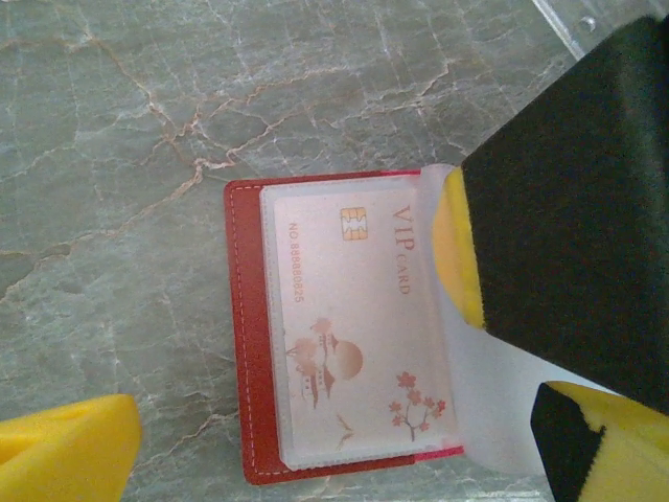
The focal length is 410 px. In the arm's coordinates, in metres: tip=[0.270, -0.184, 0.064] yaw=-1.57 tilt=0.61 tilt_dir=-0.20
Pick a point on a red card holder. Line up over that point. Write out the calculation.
Red card holder: pixel (263, 465)
Spot straight below the gripper: (318, 374)
Gap right in the picture: about -0.018 m
Gap up in the picture: about -0.030 m
Picture right, in the arm's axes = (cos(yaw), sin(yaw)) = (cos(-1.57), sin(-1.57)) = (0.001, -1.000)
Picture up, in the arm's axes = (-sin(yaw), cos(yaw)) = (1.000, 0.001)
Move = gap right * picture right + gap up * picture up = -0.018 * (0.001, -1.000) + (-0.030) * (1.000, 0.001) = (-0.030, 0.018) m
New position = tip + move = (0.270, -0.184) + (-0.030, 0.018) = (0.240, -0.166) m
Distance to move = sqrt((-0.030)^2 + 0.018^2) = 0.035 m
Already lined up (within 0.02 m)? 0.035 >= 0.02, so no
